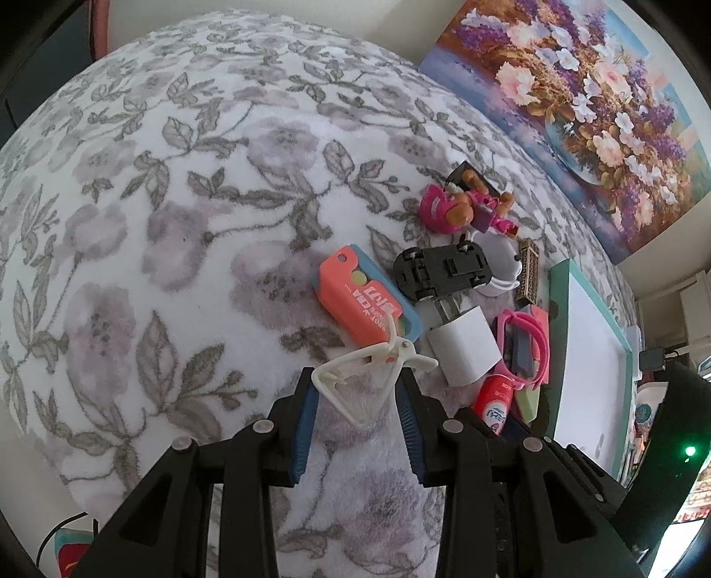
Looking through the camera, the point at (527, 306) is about 8 in away.
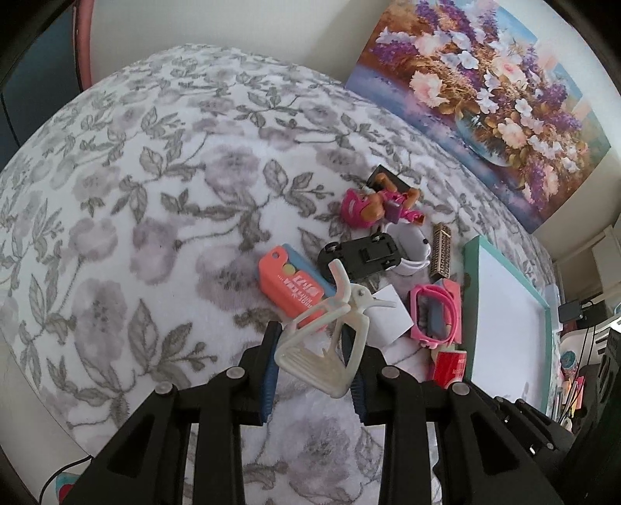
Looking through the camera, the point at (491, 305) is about 10 in away.
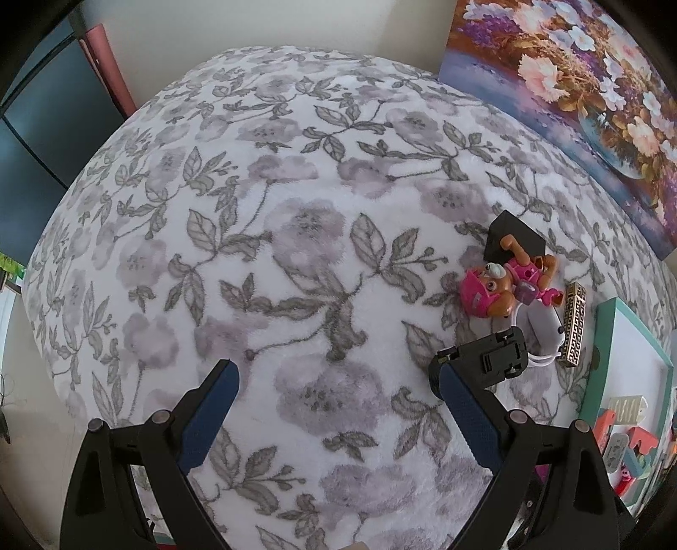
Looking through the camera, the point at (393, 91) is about 11 in away.
